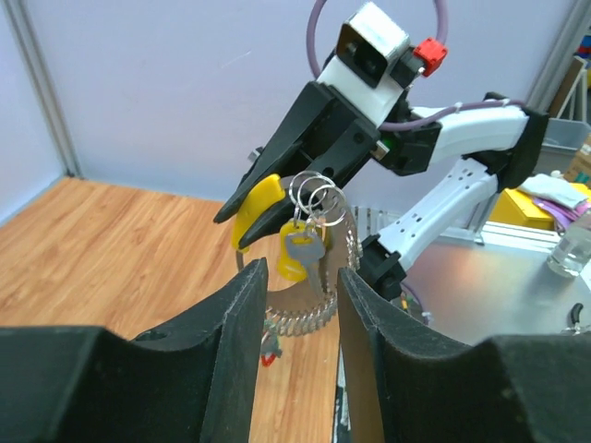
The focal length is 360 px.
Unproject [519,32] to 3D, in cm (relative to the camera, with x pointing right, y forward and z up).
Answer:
(37.5, 61.2, 33.0)

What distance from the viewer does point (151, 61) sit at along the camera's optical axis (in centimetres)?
74.2

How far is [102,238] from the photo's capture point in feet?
2.40

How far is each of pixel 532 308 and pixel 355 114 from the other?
631mm

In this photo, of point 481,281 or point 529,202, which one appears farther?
point 529,202

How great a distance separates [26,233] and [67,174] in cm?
25.4

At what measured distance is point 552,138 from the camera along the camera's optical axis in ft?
6.72

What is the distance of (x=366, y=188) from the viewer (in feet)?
2.84

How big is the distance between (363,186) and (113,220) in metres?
0.57

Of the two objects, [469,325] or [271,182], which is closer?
[271,182]

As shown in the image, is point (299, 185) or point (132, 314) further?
point (132, 314)

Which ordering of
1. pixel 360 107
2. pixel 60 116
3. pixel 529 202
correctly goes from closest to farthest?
pixel 360 107 < pixel 60 116 < pixel 529 202

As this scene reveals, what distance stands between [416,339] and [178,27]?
0.79m

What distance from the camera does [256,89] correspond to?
0.75m

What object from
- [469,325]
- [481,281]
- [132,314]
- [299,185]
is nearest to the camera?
[299,185]

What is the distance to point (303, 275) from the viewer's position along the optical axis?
0.23 metres

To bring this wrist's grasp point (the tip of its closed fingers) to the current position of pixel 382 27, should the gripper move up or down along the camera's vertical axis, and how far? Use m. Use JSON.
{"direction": "up", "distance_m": 0.146}

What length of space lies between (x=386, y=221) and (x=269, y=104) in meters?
0.38

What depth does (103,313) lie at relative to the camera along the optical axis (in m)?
0.59

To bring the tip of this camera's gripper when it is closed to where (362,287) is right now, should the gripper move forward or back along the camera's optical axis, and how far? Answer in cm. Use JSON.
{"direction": "back", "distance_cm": 3.8}

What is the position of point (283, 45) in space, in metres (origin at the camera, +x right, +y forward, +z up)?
(-0.035, 0.689, 0.344)

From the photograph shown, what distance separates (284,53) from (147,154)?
1.394 feet

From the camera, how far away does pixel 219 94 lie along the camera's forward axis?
2.511ft

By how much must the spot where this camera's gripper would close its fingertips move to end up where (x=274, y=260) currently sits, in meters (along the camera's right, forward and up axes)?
(-0.053, 0.578, -0.054)

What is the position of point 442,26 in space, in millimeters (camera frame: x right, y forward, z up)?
(105, 264, 147)

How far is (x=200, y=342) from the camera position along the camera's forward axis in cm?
6.5

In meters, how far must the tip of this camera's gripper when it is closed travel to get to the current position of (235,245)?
0.13
